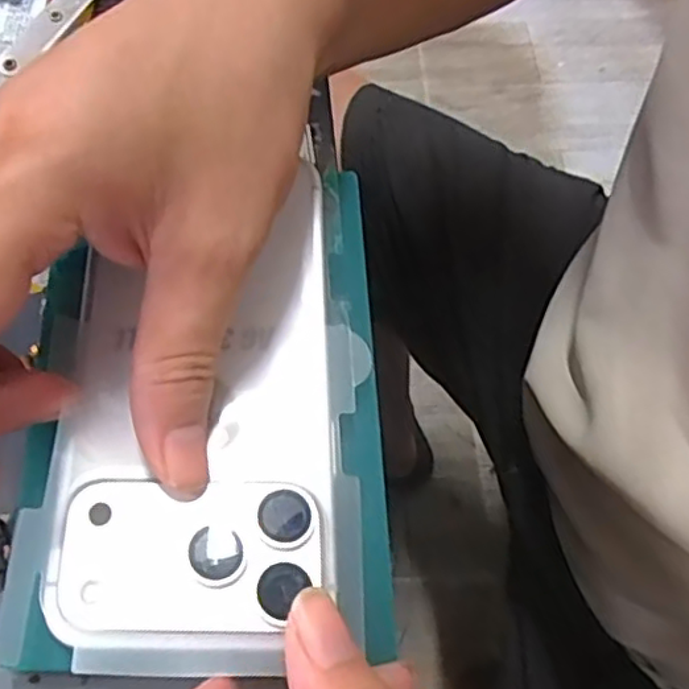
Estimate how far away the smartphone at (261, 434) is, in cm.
22.0
